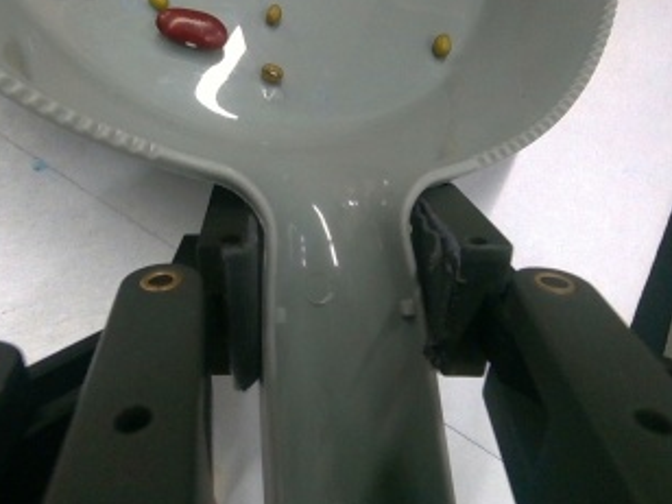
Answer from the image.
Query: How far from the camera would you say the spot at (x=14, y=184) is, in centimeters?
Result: about 9.8 centimeters
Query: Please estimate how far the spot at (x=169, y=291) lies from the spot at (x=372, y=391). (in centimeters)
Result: about 3.7 centimeters
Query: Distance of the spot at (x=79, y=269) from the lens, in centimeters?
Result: about 9.9 centimeters
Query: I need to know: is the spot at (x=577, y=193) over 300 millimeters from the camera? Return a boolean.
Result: false
